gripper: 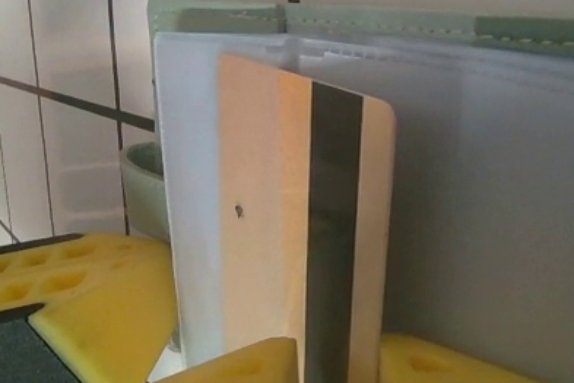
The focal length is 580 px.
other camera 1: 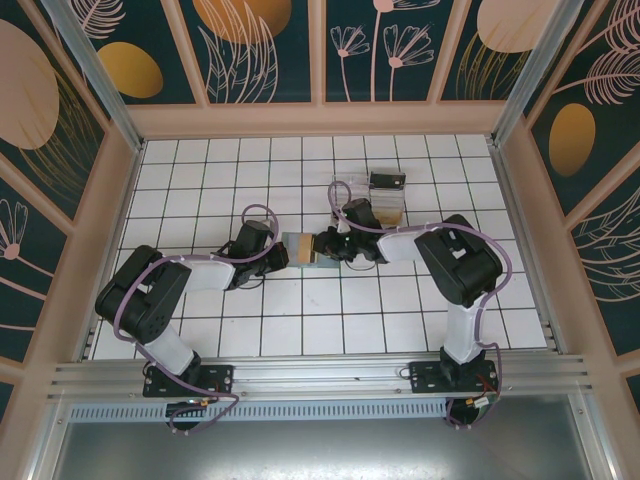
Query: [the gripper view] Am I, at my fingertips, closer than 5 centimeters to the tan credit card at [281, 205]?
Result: yep
